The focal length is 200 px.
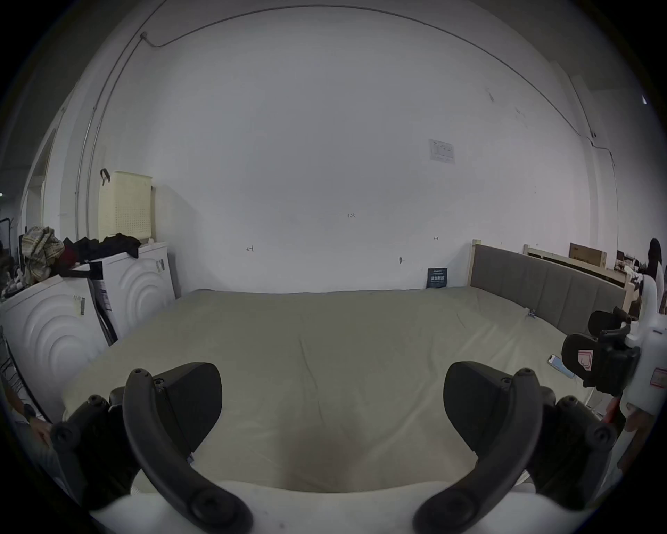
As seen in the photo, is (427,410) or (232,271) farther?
(232,271)

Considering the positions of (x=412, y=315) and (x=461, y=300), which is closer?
(x=412, y=315)

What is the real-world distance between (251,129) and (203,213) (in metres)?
0.639

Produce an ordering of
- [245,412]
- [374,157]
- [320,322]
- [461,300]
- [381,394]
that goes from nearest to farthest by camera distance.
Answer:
1. [245,412]
2. [381,394]
3. [320,322]
4. [461,300]
5. [374,157]

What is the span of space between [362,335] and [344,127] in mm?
1192

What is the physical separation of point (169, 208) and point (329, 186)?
45.74 inches

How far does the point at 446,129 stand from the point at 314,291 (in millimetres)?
1533

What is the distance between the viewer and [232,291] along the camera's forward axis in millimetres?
1137

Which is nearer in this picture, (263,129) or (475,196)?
(263,129)

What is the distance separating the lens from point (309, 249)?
120.4cm

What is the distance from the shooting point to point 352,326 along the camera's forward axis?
781mm

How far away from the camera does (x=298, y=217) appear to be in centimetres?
115.8

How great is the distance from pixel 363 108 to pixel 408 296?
1.241 m

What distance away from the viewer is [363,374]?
1.664ft

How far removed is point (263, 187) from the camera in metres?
1.101

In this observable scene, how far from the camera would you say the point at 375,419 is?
1.172 feet

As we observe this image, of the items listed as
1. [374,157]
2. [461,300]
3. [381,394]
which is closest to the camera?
[381,394]

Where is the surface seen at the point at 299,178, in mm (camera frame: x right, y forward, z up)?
(-206, 1105, 542)

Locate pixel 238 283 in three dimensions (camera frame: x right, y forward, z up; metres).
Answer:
(-0.632, 1.219, -0.105)

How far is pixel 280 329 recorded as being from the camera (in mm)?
742

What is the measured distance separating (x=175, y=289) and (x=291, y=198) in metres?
1.123

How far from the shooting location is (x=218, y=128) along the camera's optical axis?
0.972 m

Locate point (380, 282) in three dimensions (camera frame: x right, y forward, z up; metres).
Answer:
(0.312, 1.287, -0.100)
